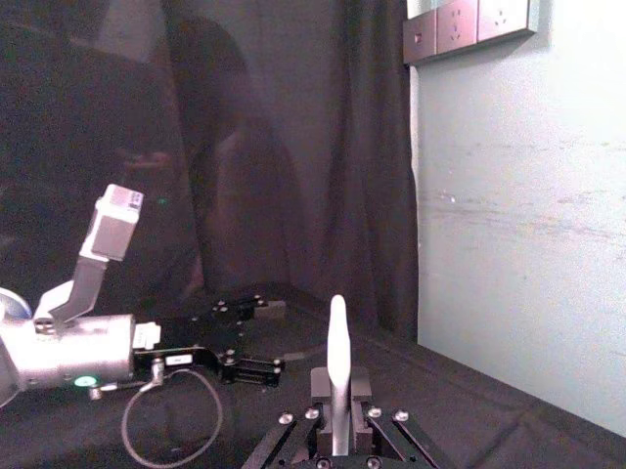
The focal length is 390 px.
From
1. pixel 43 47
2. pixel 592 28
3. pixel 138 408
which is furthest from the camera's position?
pixel 43 47

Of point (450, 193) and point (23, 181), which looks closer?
point (23, 181)

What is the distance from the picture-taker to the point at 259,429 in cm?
41.0

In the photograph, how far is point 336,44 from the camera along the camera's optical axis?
81.9cm

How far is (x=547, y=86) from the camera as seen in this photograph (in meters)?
0.65

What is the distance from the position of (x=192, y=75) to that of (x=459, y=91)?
539 mm

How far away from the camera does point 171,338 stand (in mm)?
355

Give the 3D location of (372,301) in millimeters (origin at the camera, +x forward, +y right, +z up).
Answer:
(942, 146, -162)

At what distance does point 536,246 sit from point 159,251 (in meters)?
0.73

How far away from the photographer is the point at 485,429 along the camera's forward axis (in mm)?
394

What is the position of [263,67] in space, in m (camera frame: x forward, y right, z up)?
(0.797, -0.101, 0.349)

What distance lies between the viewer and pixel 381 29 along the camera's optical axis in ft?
2.71

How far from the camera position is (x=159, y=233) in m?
0.78

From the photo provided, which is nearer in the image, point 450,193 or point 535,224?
point 535,224

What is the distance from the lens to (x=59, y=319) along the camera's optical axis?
306 mm

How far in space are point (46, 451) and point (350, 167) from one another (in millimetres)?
713

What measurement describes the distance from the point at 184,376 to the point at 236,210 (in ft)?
1.35

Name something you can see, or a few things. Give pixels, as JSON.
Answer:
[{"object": "spoon", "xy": [337, 342]}]
